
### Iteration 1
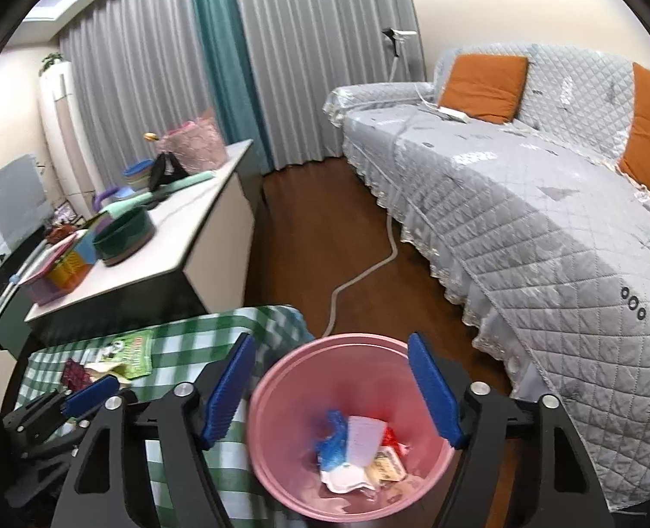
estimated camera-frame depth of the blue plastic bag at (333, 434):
39.8 cm
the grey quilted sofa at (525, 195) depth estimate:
32.1 cm
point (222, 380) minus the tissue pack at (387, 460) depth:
-25.8 cm
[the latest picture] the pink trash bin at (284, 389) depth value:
33.9 cm
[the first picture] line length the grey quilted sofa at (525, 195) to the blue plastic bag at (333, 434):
51.6 cm

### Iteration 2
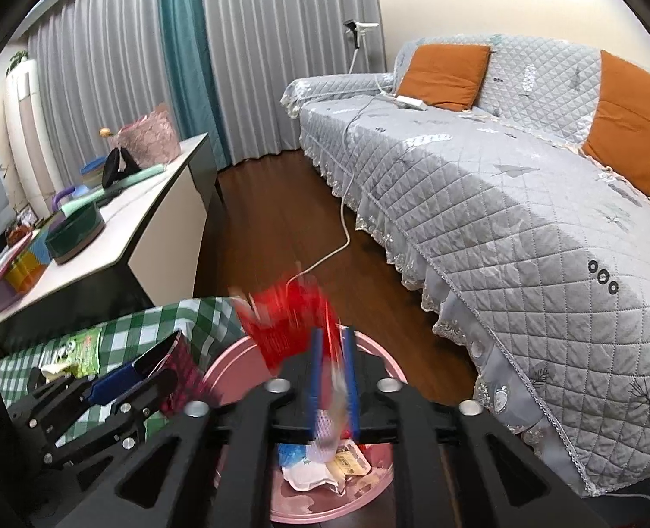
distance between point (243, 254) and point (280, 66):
158.1 cm
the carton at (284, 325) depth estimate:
15.5 cm
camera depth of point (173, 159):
73.1 cm
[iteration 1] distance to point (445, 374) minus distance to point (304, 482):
-23.3 cm
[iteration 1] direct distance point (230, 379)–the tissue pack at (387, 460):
40.7 cm
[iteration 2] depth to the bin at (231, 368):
31.2 cm
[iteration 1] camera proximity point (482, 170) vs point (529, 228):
point (529, 228)
